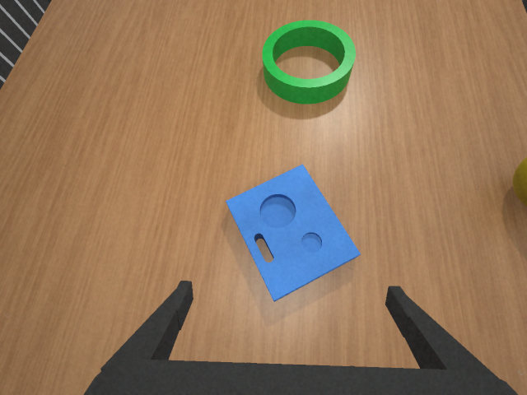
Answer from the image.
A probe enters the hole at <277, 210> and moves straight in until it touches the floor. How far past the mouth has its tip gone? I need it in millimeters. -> 7
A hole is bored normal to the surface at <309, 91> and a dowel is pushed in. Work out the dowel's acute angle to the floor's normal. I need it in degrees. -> 89
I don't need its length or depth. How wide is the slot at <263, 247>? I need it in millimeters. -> 8
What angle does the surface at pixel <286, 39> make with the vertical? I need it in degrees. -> 1
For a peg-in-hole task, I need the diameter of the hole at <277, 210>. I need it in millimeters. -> 30
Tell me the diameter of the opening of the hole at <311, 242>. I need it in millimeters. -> 17
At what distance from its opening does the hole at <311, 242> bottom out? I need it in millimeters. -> 4
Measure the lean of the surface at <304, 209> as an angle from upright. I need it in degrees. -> 90
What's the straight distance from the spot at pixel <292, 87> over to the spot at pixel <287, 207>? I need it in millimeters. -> 126
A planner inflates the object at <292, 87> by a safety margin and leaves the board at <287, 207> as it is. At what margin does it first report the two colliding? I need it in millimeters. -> 83
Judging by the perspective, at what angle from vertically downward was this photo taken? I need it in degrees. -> 22
